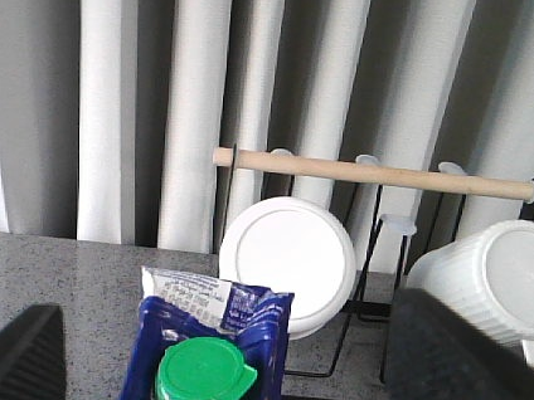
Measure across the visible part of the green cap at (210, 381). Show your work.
True size ≈ 3.4 cm
Edges: (156, 381), (253, 381)
Size in the image = 253 - 156 = 97 px
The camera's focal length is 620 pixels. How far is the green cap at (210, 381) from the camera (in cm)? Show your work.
Depth = focal length * true size / size in the image = 620 * 3.4 / 97 = 21.7 cm
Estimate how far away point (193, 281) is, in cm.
25.5
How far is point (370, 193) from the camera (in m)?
0.613
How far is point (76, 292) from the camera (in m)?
0.569
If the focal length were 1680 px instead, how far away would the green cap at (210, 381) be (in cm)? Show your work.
Depth = focal length * true size / size in the image = 1680 * 3.4 / 97 = 58.9 cm
